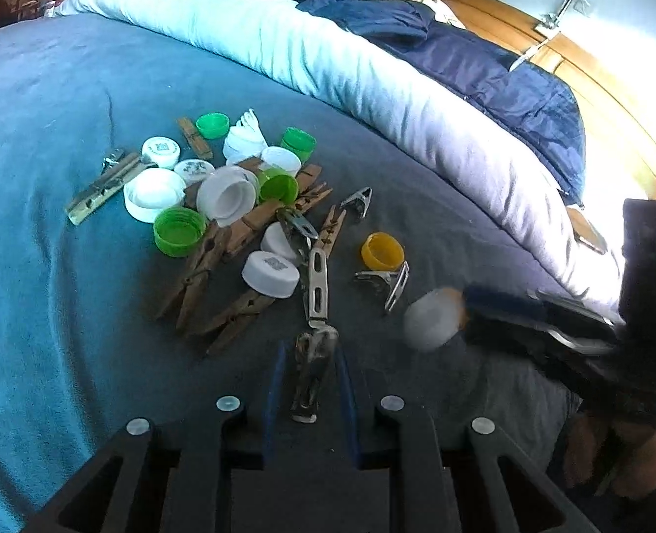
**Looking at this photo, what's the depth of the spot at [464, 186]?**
0.366 metres

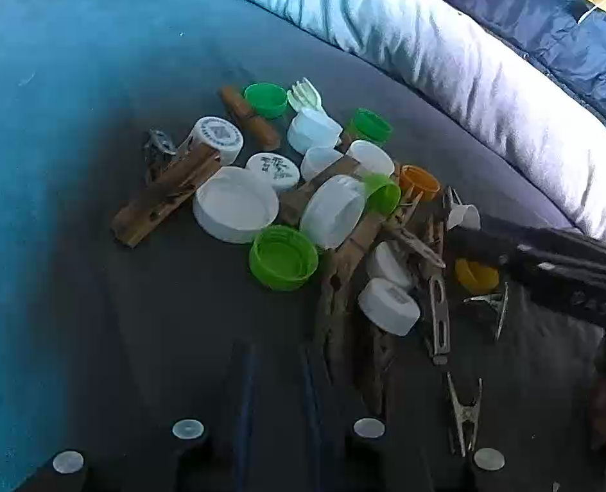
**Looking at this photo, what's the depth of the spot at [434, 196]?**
0.275 metres

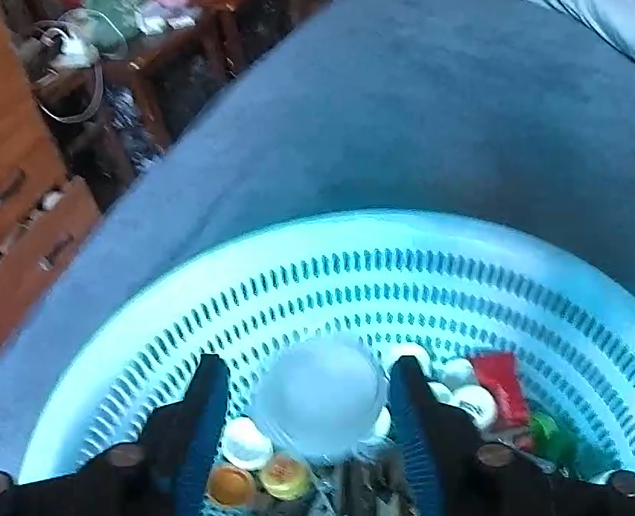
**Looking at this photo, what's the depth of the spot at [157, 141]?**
1.384 metres

